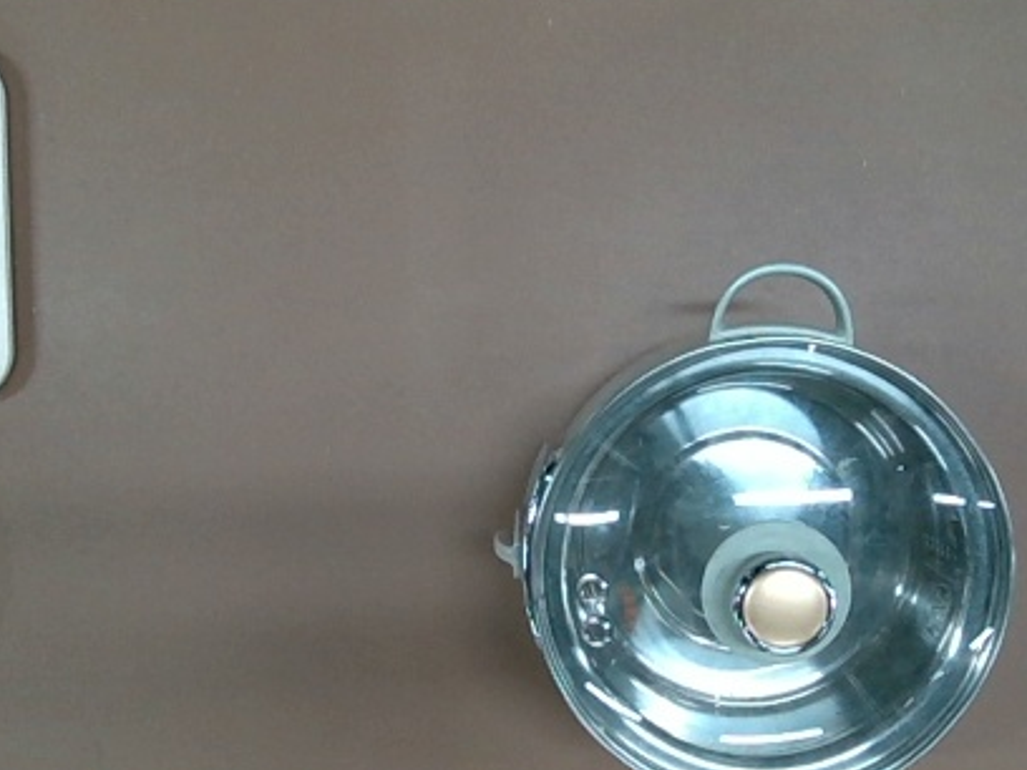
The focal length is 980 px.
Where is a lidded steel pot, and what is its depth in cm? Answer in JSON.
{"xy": [779, 595], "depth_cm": 43.5}
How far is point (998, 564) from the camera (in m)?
0.482
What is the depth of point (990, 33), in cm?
57.3
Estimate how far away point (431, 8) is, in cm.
58.0
